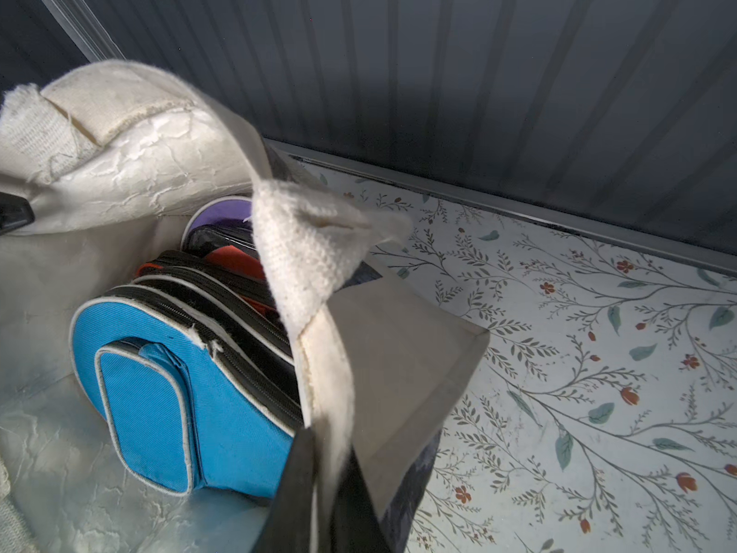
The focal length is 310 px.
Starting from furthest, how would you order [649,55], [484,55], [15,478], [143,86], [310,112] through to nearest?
[310,112] → [484,55] → [649,55] → [15,478] → [143,86]

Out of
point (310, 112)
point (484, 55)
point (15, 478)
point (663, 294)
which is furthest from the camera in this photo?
point (310, 112)

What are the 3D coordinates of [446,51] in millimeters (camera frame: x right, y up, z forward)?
(79, 222, 340)

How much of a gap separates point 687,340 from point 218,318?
481mm

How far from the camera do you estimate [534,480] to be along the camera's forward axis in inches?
13.54

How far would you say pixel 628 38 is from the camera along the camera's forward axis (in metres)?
0.284

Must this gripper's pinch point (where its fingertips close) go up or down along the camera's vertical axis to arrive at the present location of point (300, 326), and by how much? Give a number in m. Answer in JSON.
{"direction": "up", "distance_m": 0.037}

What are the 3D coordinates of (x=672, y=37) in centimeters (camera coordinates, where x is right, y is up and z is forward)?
(23.5, 17.5, 27.5)

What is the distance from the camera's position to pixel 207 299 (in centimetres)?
18.4

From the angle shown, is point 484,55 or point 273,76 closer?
point 484,55

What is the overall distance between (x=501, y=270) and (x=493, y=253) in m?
0.025

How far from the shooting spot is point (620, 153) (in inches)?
14.37

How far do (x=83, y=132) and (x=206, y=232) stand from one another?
0.092m

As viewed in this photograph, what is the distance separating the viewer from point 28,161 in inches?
4.95

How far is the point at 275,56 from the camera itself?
0.428 meters

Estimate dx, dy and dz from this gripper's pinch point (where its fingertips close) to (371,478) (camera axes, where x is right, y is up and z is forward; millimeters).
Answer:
(12, -13, 10)

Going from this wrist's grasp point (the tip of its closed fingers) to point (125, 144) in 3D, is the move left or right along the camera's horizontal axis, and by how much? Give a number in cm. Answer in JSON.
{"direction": "left", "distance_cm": 10.2}

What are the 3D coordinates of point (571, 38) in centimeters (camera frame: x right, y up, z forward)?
(17.5, 19.5, 29.6)

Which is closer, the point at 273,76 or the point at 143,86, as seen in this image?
the point at 143,86

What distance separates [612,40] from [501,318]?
0.266 m

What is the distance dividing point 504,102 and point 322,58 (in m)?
0.233

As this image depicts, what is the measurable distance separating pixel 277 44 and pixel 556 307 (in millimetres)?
483

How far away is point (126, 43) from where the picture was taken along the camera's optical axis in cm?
52.6

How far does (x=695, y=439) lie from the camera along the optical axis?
35.0cm

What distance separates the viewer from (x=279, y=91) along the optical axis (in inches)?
18.92

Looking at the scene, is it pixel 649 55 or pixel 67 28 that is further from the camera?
pixel 67 28

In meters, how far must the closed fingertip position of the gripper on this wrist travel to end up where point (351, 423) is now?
0.027
